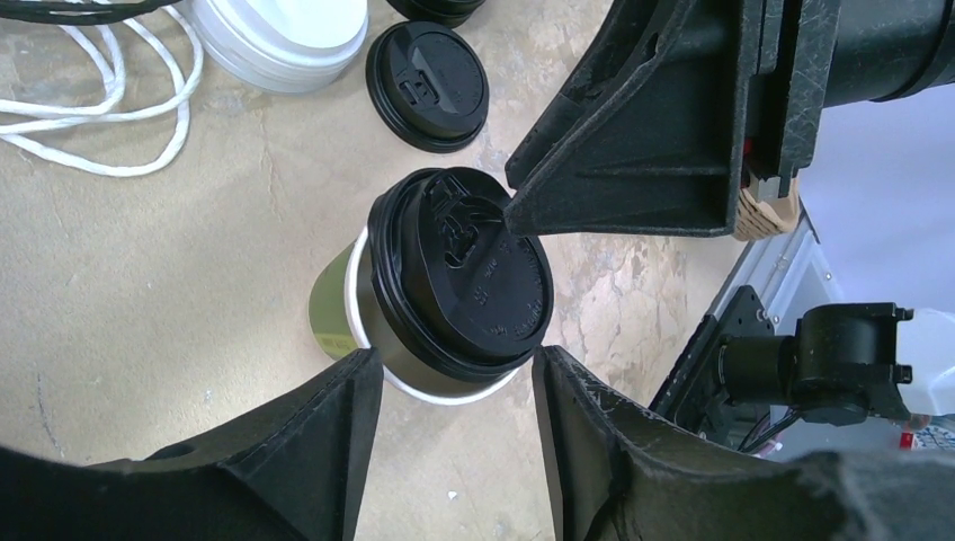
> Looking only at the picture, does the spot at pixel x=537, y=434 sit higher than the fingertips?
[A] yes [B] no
B
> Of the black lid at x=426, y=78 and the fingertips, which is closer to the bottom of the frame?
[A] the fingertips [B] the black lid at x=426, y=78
A
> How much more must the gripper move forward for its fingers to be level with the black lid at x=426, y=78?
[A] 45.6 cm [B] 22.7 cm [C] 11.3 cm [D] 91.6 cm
B
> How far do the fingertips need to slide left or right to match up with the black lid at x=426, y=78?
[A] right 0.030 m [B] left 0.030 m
B
